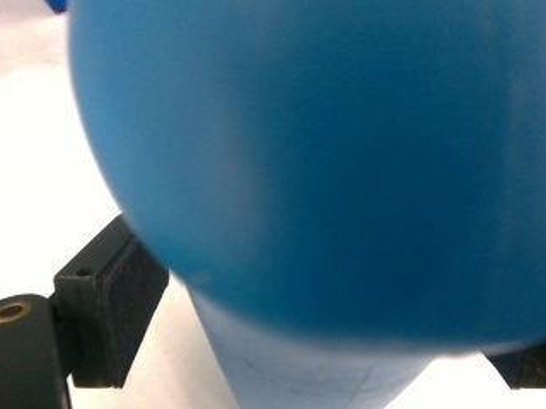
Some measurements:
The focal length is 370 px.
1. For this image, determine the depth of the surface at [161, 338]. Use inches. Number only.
6.7
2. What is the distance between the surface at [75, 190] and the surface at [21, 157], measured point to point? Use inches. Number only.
2.0
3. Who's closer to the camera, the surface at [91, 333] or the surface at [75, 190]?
surface at [91, 333]
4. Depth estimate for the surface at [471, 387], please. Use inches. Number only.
6.3
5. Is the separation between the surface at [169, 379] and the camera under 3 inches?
No.
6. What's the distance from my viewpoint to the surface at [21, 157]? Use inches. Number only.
9.0
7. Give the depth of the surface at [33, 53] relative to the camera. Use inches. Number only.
11.4
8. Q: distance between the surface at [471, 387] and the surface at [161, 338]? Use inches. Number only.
5.4
